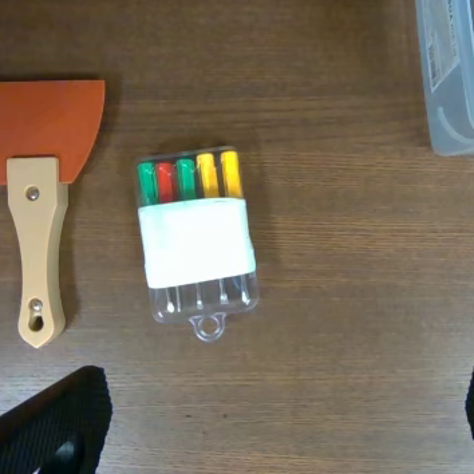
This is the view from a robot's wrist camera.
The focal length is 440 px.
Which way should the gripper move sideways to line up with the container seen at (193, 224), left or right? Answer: Left
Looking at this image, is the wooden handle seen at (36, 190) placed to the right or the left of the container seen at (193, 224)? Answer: Left
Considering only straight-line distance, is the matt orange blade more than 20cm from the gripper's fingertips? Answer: Yes
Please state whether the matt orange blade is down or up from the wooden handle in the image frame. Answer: Up
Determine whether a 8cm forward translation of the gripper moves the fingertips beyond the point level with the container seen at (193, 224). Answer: No
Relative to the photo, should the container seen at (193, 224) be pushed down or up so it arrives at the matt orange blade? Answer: Up
